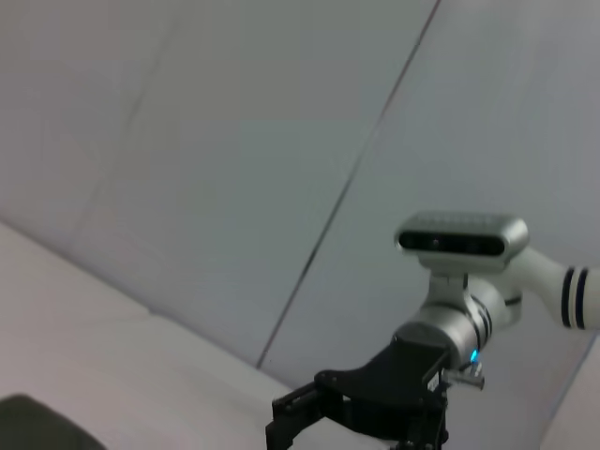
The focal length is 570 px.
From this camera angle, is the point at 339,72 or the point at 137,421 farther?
the point at 339,72

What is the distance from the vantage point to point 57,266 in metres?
0.899

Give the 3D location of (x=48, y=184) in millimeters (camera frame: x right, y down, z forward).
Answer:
(-426, -77, 999)

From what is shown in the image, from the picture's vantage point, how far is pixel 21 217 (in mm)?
1004

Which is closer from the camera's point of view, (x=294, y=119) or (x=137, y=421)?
(x=137, y=421)

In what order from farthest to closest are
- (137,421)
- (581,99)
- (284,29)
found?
(284,29) → (581,99) → (137,421)

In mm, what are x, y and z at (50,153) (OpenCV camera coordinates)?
(-425, -132, 1005)

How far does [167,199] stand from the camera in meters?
0.935

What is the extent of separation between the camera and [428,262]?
0.491 metres

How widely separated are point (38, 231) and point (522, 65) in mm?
813

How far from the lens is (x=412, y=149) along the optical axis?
82.6 centimetres

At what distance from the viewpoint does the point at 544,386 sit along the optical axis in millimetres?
755

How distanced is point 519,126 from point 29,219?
0.805 metres

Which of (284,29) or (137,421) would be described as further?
(284,29)

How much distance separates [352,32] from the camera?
0.883m

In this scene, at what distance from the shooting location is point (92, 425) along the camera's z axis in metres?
0.500

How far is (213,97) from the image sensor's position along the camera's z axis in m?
0.937

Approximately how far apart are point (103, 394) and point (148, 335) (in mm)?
222

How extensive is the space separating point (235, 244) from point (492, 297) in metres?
0.478

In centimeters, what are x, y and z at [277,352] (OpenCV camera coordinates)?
(-2.4, 18.6, 85.5)

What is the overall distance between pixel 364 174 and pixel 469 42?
237 mm

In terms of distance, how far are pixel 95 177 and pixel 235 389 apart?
463mm

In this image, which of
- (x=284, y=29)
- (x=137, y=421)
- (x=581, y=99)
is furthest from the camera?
(x=284, y=29)
